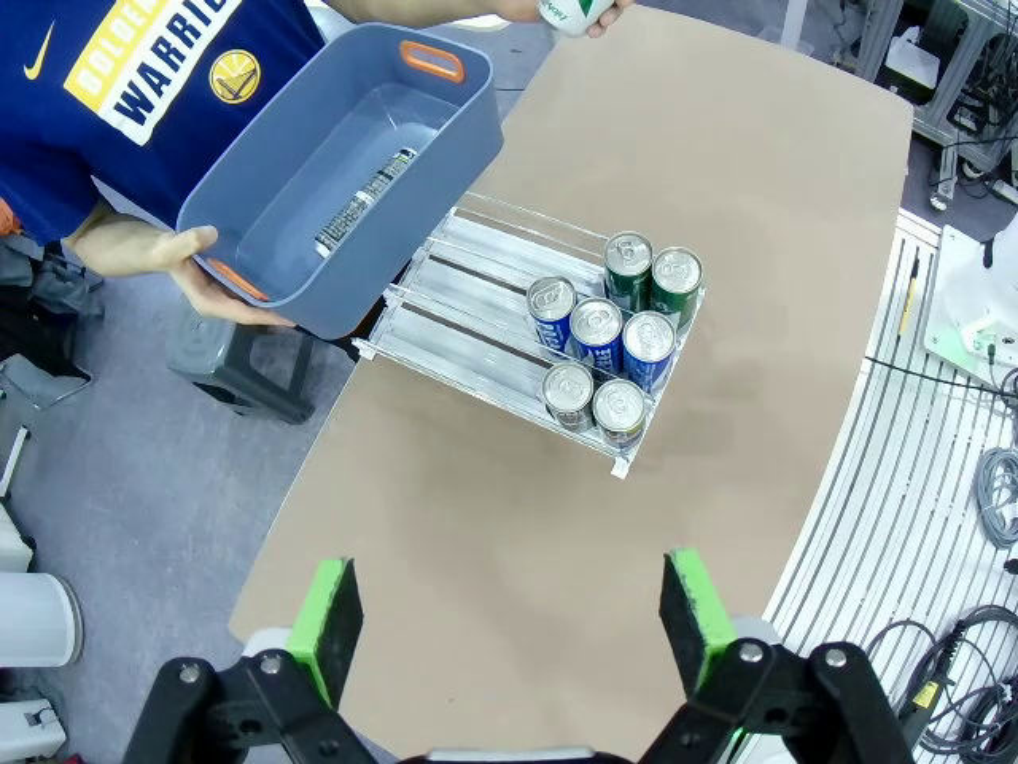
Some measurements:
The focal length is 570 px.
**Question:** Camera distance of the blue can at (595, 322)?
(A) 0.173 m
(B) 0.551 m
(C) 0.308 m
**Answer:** B

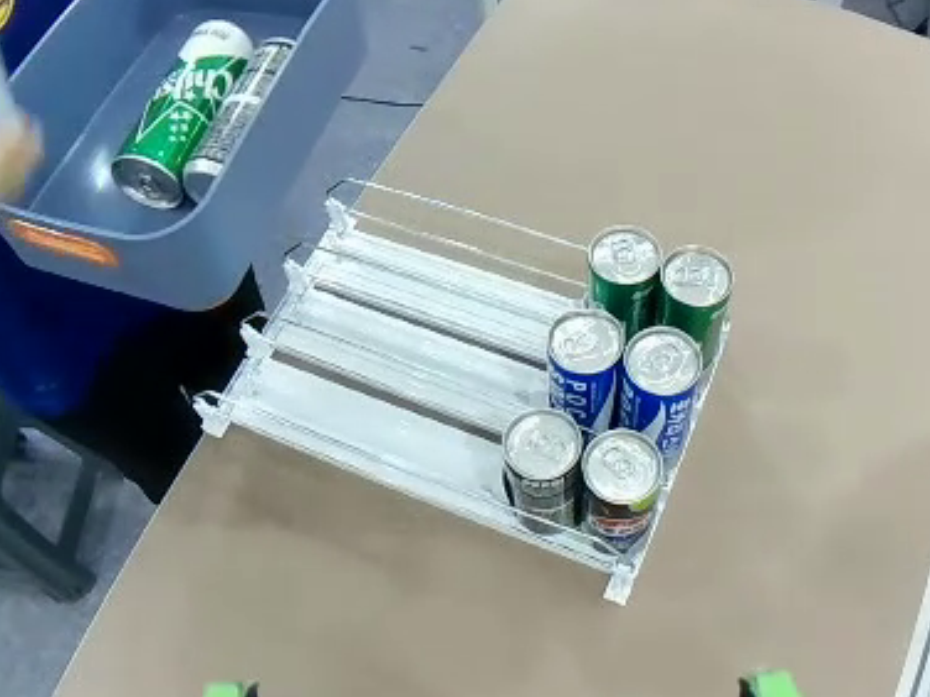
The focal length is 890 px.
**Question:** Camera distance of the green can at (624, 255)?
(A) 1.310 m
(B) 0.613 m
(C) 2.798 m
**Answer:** B

